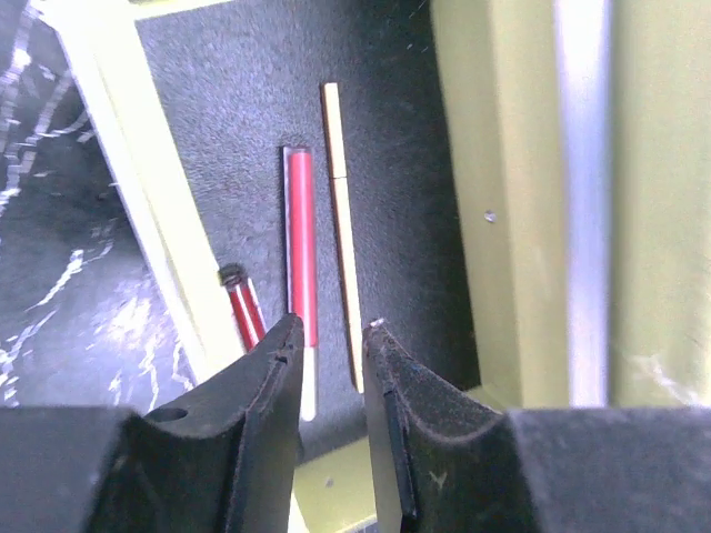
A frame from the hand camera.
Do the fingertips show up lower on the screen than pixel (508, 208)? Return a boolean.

True

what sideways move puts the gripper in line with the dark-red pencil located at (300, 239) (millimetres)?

14 millimetres left

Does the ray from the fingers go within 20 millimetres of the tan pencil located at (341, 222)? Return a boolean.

False

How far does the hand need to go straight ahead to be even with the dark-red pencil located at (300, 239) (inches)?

2.5 inches

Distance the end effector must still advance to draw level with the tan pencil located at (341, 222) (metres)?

0.081 metres

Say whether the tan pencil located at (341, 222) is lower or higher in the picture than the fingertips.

Higher

